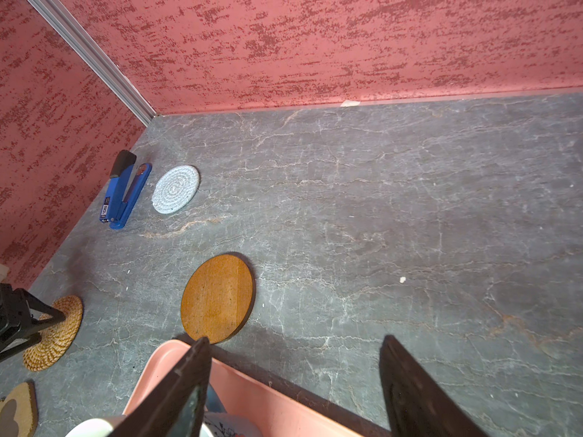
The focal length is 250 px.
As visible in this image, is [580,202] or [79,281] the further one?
[79,281]

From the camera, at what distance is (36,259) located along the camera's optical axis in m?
0.53

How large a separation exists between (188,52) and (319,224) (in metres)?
0.43

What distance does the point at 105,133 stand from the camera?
623mm

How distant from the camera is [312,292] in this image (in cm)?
30.5

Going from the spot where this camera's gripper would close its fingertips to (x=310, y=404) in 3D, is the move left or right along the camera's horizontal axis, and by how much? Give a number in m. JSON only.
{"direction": "right", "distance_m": 0.020}

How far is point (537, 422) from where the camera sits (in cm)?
19.9

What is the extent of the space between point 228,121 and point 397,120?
35.1 centimetres

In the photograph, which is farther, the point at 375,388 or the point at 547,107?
the point at 547,107

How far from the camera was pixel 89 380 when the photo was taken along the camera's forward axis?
0.35 metres

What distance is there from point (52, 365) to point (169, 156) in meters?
0.39

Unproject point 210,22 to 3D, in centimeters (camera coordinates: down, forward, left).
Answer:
(-32.4, 42.5, 14.3)

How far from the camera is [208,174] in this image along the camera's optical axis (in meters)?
0.47

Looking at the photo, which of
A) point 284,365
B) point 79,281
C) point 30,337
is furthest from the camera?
point 79,281

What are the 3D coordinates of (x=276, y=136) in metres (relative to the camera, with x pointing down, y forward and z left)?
(-0.147, 0.466, 0.030)

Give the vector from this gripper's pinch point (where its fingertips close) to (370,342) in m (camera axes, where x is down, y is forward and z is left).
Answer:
(0.074, 0.166, -0.084)

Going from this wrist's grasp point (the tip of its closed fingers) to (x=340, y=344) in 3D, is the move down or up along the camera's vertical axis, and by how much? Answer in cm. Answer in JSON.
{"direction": "down", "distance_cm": 7.9}

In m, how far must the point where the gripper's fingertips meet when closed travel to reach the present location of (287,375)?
0.21

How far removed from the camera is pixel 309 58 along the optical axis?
42.4 cm

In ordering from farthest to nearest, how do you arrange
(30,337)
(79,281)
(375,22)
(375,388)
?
(79,281)
(30,337)
(375,22)
(375,388)

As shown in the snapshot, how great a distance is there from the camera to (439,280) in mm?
267

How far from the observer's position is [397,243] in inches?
11.78

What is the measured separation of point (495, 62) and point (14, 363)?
86.0 cm

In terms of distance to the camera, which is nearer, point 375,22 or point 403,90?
point 375,22

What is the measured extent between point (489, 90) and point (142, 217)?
62.3 cm

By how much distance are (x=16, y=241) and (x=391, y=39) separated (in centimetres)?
78.1

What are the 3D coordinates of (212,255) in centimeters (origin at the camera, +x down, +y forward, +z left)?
(5.3, 38.2, 12.3)
